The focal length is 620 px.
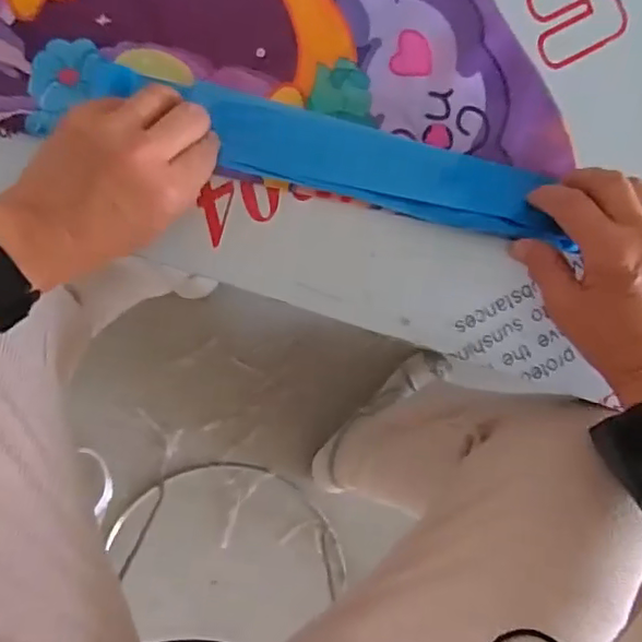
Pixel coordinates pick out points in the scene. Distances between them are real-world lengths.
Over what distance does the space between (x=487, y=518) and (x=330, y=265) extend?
20.4 cm

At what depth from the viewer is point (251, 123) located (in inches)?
16.53

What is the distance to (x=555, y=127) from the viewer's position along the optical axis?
433mm

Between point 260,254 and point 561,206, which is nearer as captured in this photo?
point 561,206

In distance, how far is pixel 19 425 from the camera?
0.395 meters

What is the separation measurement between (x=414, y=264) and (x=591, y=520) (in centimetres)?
20.4

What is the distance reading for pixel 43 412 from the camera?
415mm

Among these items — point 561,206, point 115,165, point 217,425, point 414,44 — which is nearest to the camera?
point 115,165

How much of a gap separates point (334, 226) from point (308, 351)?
1.543ft

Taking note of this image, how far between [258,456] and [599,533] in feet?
1.802

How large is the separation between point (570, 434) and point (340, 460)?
0.408m

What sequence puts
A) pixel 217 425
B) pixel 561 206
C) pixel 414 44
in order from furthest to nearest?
1. pixel 217 425
2. pixel 414 44
3. pixel 561 206

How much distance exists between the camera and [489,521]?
0.423 m

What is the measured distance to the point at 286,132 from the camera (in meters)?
0.422

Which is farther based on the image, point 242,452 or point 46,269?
point 242,452

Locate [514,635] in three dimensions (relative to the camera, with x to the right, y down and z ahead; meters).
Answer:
(0.121, 0.197, 0.389)

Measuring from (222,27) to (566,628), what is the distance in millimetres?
448

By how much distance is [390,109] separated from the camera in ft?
1.411

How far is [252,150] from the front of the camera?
420mm

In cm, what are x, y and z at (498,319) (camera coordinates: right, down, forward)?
(12.6, -0.1, 44.2)

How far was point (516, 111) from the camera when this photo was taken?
0.432m

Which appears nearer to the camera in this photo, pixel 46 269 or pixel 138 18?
pixel 46 269

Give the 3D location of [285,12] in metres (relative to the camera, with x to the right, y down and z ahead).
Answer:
(-0.024, -0.208, 0.420)
